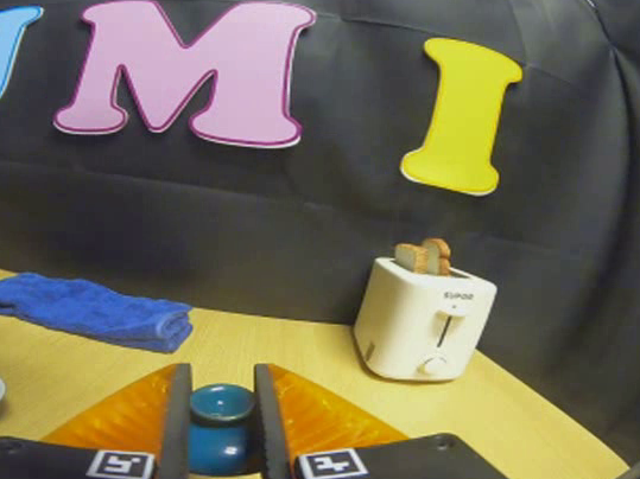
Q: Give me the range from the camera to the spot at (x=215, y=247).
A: 0.504 meters
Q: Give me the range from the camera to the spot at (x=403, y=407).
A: 0.328 meters
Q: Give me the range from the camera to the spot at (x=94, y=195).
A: 0.449 meters
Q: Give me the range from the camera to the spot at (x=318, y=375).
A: 0.380 meters
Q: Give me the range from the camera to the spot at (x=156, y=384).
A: 0.110 meters
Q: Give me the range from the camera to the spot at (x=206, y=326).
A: 0.462 meters
